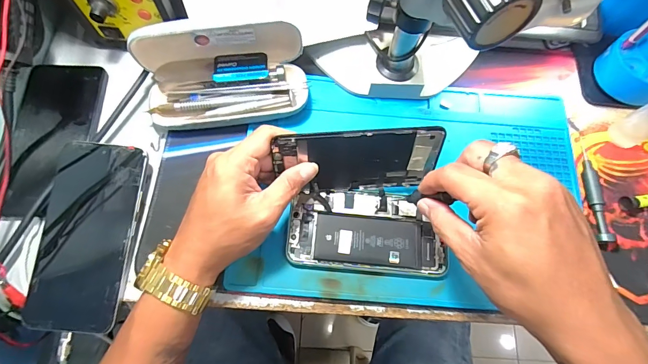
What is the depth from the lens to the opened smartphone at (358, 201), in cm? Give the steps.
Edges: (271, 144), (443, 144)
Actual size parallel to the image plane ≈ 15.0 cm
Size in pixels = 443 − 271 = 172 px
Focal length ≈ 350 px
Depth = focal length × actual size / size in pixels = 350 × 15.0 / 172 = 30.5 cm
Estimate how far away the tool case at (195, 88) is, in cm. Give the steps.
Edges: (130, 53), (301, 35)
Actual size parallel to the image plane ≈ 17.1 cm
Size in pixels = √((301 − 130)² + (53 − 35)²) = 172 px
Depth = focal length × actual size / size in pixels = 350 × 17.1 / 172 = 34.8 cm
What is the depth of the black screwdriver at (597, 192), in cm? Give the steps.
Edges: (581, 145), (609, 246)
Actual size parallel to the image plane ≈ 10.5 cm
Size in pixels = √((609 − 581)² + (246 − 145)²) = 105 px
Depth = focal length × actual size / size in pixels = 350 × 10.5 / 105 = 35.0 cm
